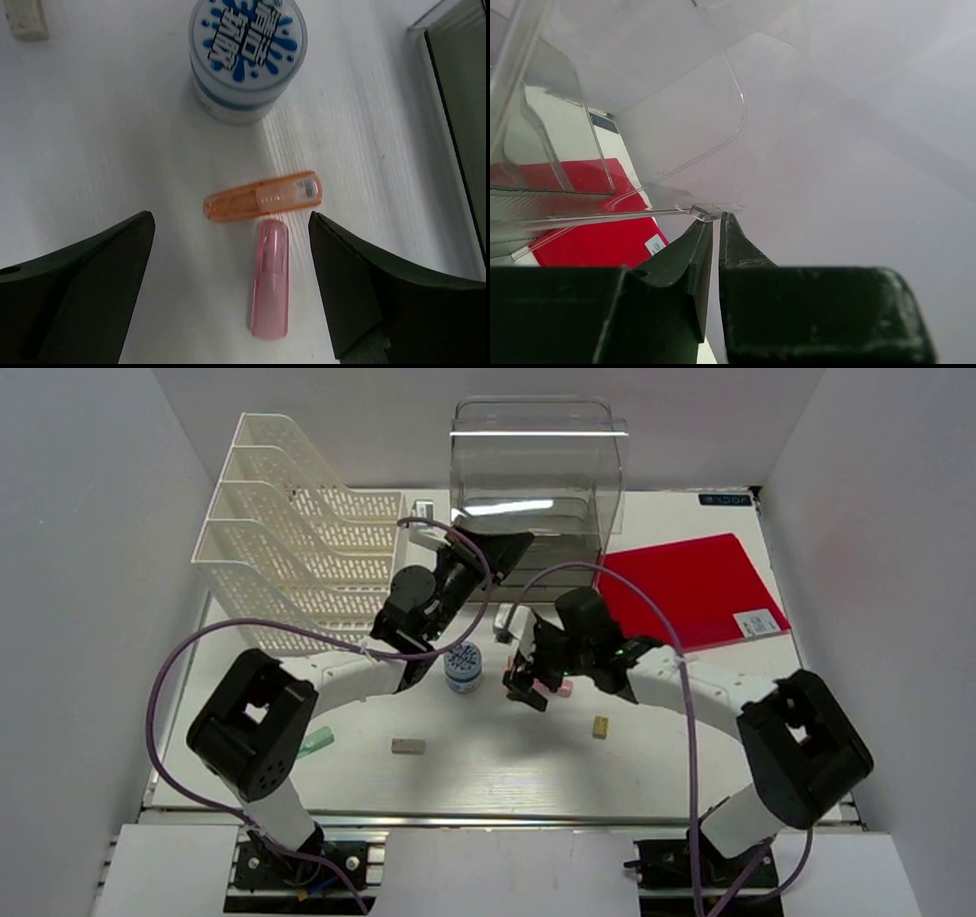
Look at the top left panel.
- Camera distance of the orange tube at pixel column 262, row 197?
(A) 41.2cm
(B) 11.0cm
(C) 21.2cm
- (C)
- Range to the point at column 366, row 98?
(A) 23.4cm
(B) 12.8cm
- (A)
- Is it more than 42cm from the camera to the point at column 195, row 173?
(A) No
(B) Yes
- (A)
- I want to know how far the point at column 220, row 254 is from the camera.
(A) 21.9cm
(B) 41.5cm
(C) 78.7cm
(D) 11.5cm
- (A)
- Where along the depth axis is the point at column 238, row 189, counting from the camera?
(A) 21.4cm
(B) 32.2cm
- (A)
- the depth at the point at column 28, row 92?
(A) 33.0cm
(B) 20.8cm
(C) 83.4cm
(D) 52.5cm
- (B)
